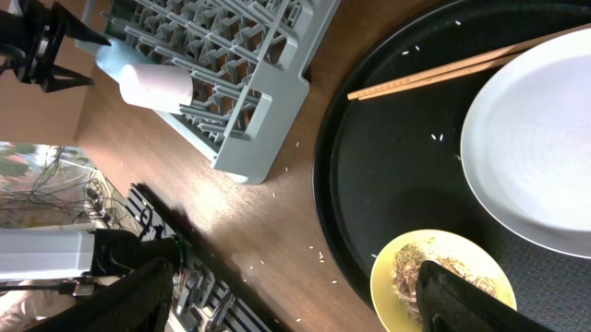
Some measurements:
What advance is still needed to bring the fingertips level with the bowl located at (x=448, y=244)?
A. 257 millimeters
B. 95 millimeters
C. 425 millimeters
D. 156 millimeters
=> D. 156 millimeters
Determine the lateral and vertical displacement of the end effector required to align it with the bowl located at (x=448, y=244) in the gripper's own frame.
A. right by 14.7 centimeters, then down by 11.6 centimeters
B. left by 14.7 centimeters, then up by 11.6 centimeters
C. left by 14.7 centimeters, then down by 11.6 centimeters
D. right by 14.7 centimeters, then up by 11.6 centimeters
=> A. right by 14.7 centimeters, then down by 11.6 centimeters
